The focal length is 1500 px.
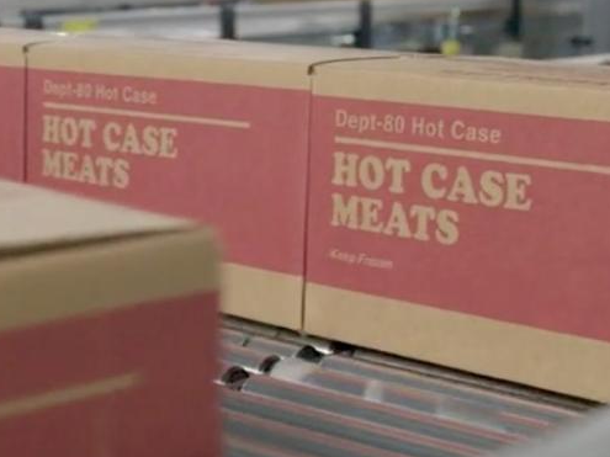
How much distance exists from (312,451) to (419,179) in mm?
283

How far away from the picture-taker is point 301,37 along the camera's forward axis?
4.59 metres

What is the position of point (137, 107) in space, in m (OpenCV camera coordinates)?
(-0.18, -0.13, 1.57)

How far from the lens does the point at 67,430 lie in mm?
769

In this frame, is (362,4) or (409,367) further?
(362,4)

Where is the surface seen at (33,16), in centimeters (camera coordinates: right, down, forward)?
(-74, -58, 413)

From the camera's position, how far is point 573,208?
130 cm

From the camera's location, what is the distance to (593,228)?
50.8 inches

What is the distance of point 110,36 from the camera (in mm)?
1825

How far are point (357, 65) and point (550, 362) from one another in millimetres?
344

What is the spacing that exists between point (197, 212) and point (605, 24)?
449 cm

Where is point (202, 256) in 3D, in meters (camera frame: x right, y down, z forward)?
(-0.06, 0.02, 0.83)

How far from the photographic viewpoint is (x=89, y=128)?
1.61 meters

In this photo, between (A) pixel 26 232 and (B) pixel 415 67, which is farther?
(B) pixel 415 67

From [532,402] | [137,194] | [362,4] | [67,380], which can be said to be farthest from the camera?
[362,4]

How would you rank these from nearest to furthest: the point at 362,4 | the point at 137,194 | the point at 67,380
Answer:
the point at 67,380, the point at 137,194, the point at 362,4

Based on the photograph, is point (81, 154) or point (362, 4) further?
point (362, 4)

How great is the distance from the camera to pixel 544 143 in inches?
51.6

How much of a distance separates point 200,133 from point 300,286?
7.4 inches

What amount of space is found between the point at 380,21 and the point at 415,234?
3.31 meters

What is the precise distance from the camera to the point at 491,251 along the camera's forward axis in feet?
4.45

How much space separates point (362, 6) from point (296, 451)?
3.36 metres

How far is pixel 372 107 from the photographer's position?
4.66ft
